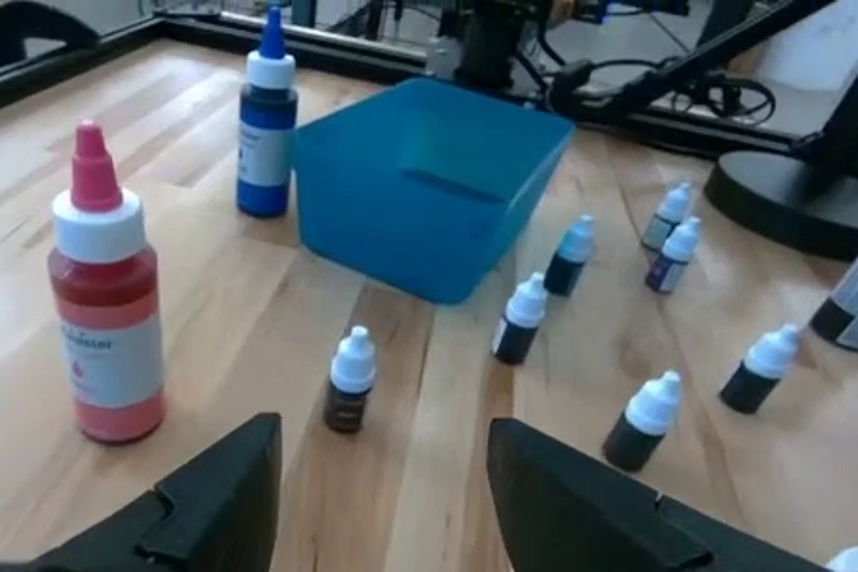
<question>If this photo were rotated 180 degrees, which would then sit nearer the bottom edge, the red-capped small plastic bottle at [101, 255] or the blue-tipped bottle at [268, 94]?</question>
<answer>the blue-tipped bottle</answer>
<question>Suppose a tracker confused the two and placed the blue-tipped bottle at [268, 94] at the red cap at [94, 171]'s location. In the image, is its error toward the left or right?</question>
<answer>left</answer>
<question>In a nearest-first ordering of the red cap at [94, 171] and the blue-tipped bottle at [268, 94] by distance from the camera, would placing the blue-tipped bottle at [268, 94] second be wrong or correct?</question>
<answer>correct</answer>
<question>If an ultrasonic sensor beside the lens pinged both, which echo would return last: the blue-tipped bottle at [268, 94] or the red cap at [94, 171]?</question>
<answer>the blue-tipped bottle</answer>
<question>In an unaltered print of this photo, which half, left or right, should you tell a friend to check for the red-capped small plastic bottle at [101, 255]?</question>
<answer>left</answer>
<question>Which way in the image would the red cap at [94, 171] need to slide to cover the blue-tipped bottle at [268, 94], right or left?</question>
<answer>right</answer>
